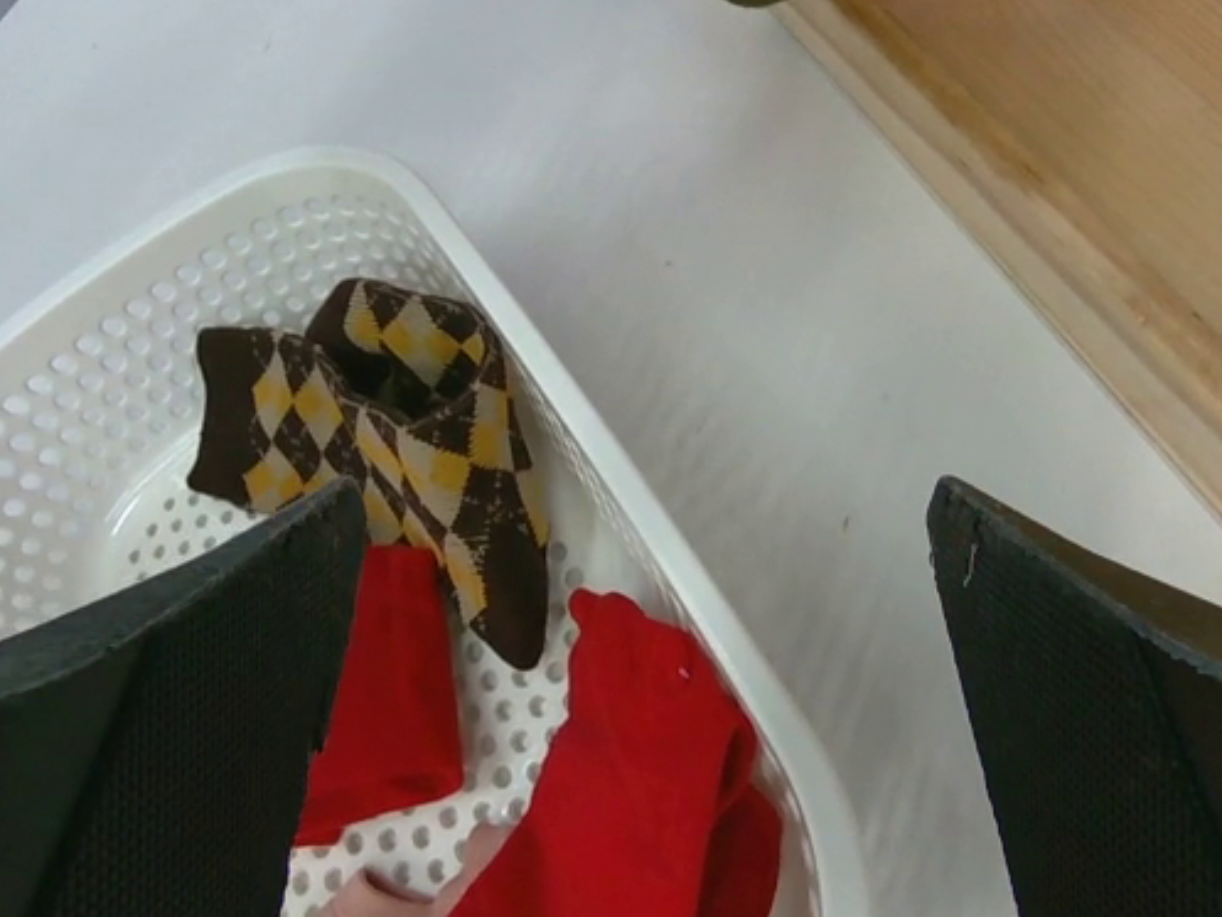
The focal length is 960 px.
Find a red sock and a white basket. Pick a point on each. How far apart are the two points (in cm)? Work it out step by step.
Red sock: pixel (394, 743), depth ≈ 28.8 cm
White basket: pixel (28, 492), depth ≈ 37.8 cm
Difference across the image ≈ 18.2 cm
Depth difference = 37.8 − 28.8 = 9.0 cm
Straight-line distance = √(difference across the image² + depth difference²) = √(18.2² + 9.0²) = 20.3 cm
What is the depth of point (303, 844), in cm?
30.9
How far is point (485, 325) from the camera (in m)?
0.316
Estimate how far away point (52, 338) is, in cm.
36.0
